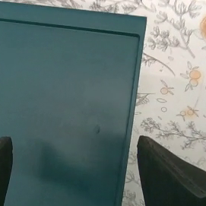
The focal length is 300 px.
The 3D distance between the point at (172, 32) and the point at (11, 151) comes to 296mm.
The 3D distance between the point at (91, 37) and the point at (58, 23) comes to 26mm.
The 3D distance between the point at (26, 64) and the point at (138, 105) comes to 187mm.
